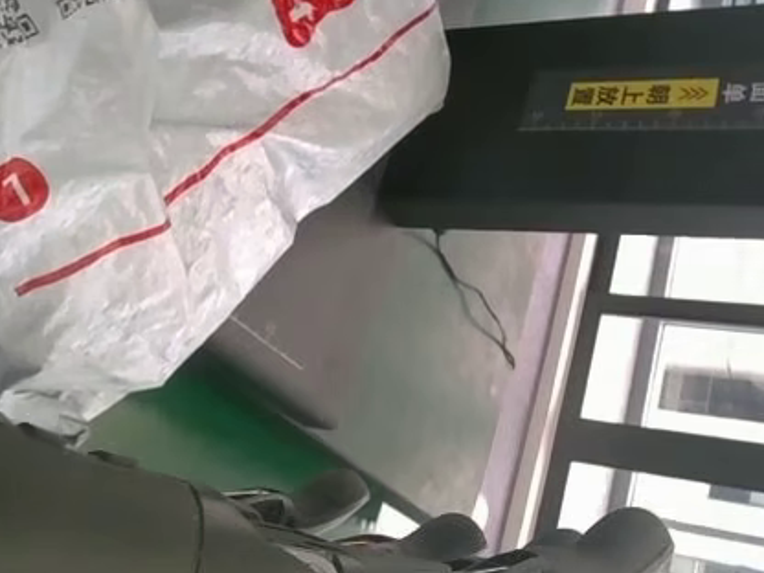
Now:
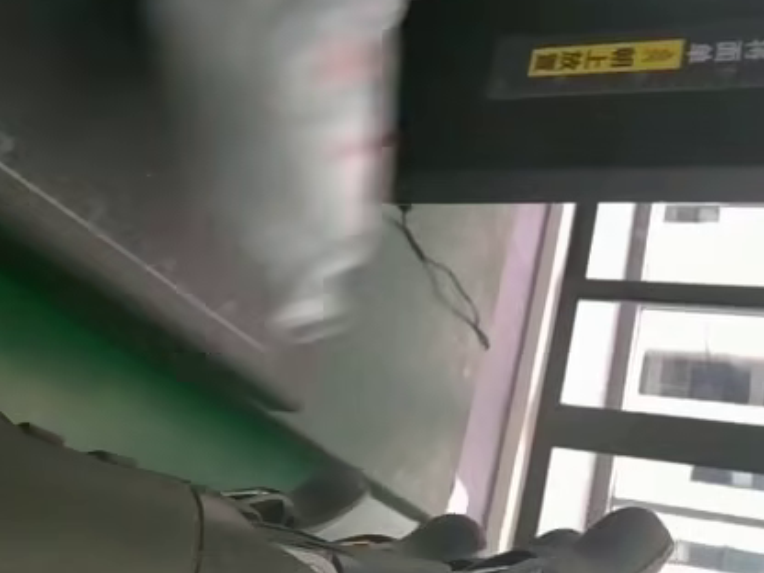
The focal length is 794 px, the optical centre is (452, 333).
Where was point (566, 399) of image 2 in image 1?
[586, 414]
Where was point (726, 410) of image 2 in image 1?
[746, 429]
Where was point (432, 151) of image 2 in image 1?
[466, 178]
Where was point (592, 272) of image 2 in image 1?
[615, 287]
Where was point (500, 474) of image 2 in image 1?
[517, 487]
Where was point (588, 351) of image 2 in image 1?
[609, 366]
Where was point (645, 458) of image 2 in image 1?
[663, 475]
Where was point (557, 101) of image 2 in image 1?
[592, 136]
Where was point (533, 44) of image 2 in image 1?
[571, 79]
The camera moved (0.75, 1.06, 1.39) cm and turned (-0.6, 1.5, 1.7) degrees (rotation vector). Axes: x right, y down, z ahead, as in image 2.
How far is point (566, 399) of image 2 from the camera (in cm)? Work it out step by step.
Match in image 1: (586, 414)
Lens distortion: small
Without the rotation = (586, 414) rotated by (0.6, -1.5, -1.7) degrees = (567, 402)
Disparity in y = 402 − 399 = 3 px, too small to triangulate
Estimated depth ≈ 354.0 cm
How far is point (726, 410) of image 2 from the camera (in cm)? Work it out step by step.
Match in image 1: (746, 429)
Lens distortion: small
Without the rotation = (746, 429) rotated by (0.6, -1.5, -1.7) degrees = (725, 411)
Disparity in x = 725 − 726 = -1 px, too small to triangulate
Estimated depth ≈ 330.6 cm
